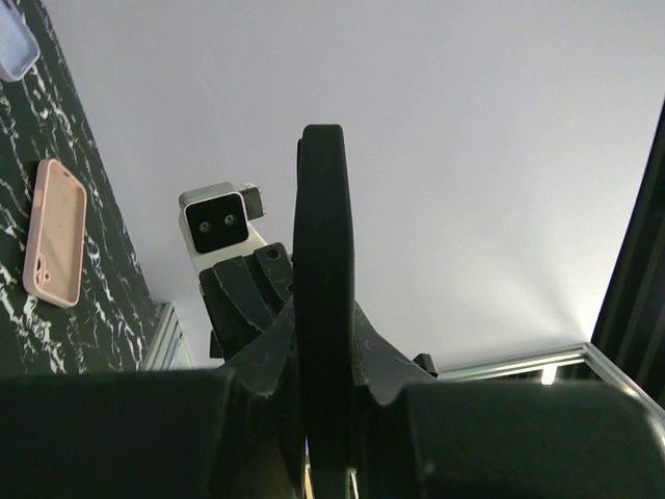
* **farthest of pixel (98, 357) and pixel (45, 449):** pixel (98, 357)
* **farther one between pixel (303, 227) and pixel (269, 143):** pixel (269, 143)
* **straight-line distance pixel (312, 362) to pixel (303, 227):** 29 millimetres
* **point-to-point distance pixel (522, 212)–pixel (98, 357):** 744 millimetres
